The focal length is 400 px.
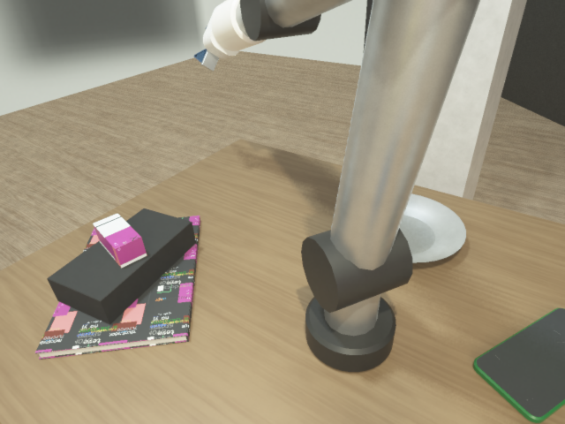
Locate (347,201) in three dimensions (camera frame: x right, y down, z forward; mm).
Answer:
(50, -8, 304)

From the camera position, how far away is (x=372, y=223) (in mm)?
303

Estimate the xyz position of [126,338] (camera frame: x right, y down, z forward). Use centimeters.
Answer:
(-17.1, 13.9, 43.5)

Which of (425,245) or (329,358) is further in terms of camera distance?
(425,245)

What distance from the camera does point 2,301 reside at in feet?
1.66

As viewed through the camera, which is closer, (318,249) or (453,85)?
(318,249)

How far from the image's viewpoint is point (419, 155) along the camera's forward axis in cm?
26.6

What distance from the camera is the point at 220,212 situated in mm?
657

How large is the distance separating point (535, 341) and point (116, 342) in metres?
0.45

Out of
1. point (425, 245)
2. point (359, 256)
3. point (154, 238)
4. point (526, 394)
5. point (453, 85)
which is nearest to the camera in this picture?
point (359, 256)

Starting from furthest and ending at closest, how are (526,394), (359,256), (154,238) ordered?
(154,238), (526,394), (359,256)

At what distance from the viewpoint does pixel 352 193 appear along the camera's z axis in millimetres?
295

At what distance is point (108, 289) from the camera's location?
444mm

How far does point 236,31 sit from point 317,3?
23.3 cm

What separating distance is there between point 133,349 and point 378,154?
344 millimetres

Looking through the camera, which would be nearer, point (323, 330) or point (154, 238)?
point (323, 330)

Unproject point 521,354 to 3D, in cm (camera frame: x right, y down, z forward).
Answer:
(24.3, 14.5, 40.3)

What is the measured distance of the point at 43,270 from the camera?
1.811ft

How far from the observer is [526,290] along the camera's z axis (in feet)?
1.60

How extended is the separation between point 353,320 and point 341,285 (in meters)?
0.07

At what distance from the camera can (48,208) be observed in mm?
2473

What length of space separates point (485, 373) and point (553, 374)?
64 mm

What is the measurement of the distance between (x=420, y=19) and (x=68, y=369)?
1.486 feet
